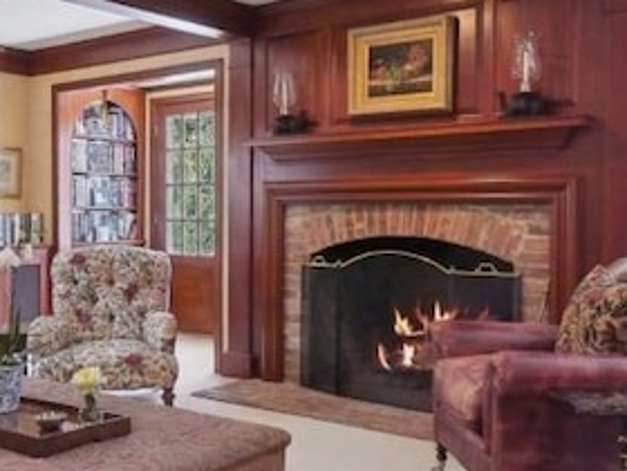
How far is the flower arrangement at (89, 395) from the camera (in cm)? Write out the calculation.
Edge pixels: (82, 366), (98, 418)
Physical span ≈ 17.1 cm
Span in the image = √((98 − 82)² + (418 − 366)²) = 54 px
Focal length ≈ 820 px
Depth = focal length × physical span / span in the image = 820 × 17.1 / 54 = 259.7 cm
